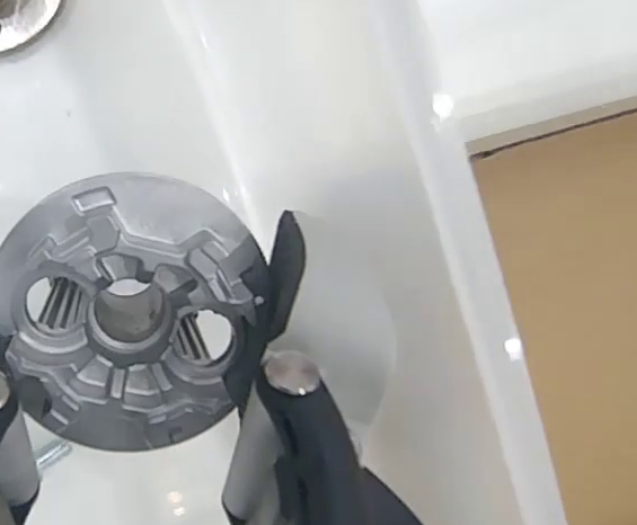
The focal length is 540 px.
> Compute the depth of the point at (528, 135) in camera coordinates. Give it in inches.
Around 8.7 inches
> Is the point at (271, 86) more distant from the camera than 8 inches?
No
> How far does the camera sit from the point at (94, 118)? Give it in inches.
Around 6.6 inches
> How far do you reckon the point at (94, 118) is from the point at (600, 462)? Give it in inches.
Around 9.6 inches
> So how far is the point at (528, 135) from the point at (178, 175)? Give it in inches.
Around 5.1 inches
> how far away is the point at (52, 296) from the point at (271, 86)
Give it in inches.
Around 3.9 inches
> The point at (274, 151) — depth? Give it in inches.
Around 7.3 inches
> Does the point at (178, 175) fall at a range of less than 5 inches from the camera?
No
